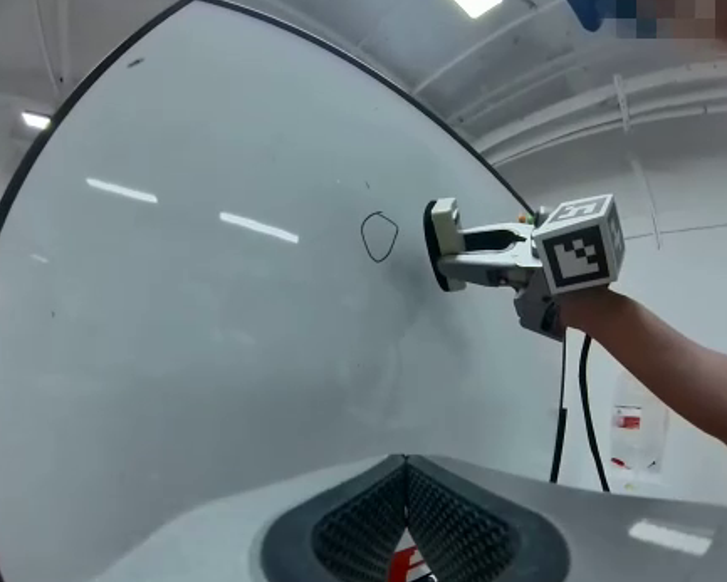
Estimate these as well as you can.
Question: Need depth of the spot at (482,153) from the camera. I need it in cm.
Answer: 173.4 cm

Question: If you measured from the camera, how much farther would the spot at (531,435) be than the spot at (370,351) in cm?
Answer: 16.8 cm

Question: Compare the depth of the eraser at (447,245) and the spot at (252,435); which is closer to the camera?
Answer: the spot at (252,435)

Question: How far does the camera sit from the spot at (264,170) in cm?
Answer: 29.2 cm

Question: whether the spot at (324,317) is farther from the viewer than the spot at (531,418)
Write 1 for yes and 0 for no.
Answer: 0

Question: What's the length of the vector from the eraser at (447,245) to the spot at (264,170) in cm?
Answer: 23.4 cm

